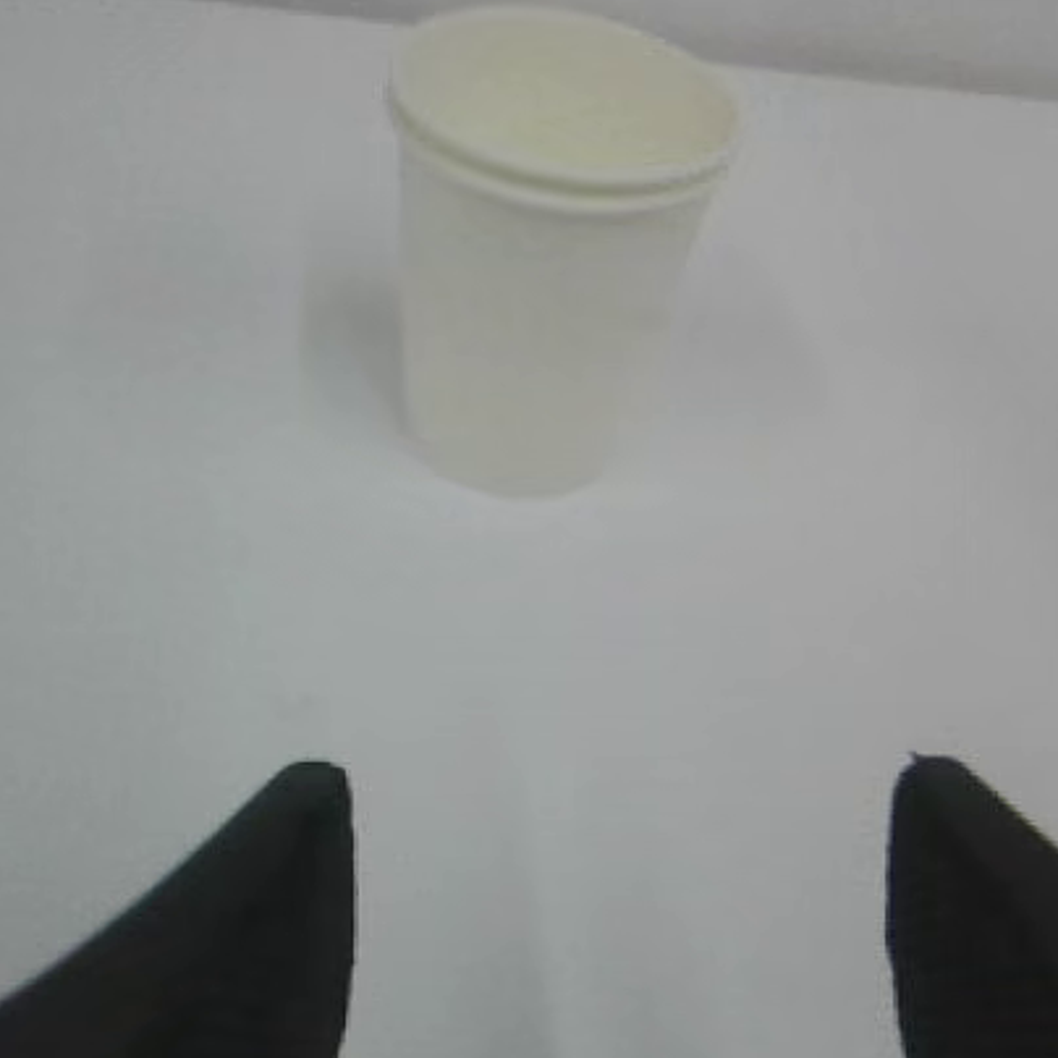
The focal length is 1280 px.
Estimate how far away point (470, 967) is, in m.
0.22
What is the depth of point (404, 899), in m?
0.23
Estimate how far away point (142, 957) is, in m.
0.08
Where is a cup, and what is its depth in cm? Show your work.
Position in the image: (564, 140)
Endpoints: (426, 456), (597, 19)
Size in the image = sqrt((597 - 426)**2 + (456 - 19)**2) = 469 px
Real size ~ 10.5 cm
Distance from the camera = focal length * real size / size in the image = 1280 * 10.5 / 469 = 28.7 cm
